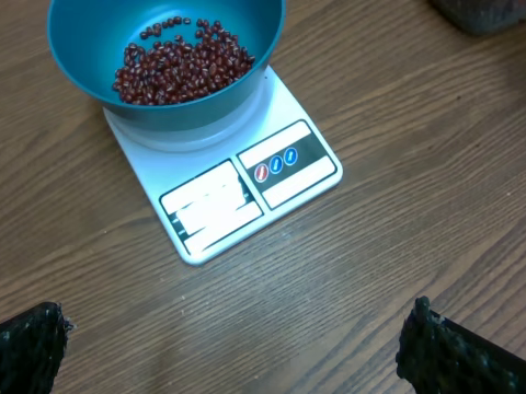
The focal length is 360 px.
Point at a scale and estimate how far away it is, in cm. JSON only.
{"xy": [229, 173], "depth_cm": 29.3}
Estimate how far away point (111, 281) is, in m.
0.286
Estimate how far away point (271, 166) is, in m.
0.296
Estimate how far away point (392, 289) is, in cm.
27.8
